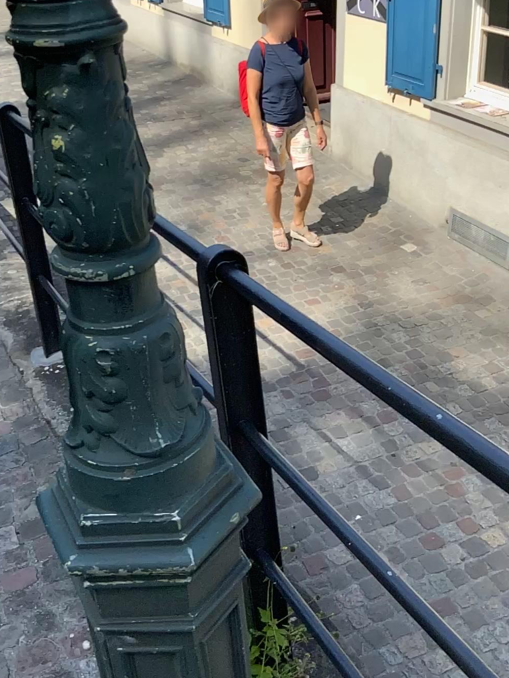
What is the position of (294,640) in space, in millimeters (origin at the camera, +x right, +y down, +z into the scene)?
(83, 631, 1705)

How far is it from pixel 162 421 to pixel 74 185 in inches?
10.7

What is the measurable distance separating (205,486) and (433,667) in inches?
95.5

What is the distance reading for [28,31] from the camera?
697 millimetres

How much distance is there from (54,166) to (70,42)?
111 millimetres

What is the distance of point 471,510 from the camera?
147 inches

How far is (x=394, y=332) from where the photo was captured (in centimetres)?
496

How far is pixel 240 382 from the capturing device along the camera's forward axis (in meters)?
1.50

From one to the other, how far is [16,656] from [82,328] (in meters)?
1.39

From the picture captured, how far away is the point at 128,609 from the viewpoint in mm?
990

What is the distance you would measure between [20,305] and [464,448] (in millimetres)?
3324

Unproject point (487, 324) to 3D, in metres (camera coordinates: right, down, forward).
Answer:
(1.40, -0.09, 4.89)

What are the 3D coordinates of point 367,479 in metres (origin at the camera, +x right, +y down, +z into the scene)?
(0.54, 0.66, 3.86)

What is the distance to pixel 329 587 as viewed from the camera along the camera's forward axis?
3407mm

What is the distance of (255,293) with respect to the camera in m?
1.34

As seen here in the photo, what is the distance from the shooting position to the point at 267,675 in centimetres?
167

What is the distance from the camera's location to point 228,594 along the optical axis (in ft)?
3.53

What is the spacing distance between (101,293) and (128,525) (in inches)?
10.6
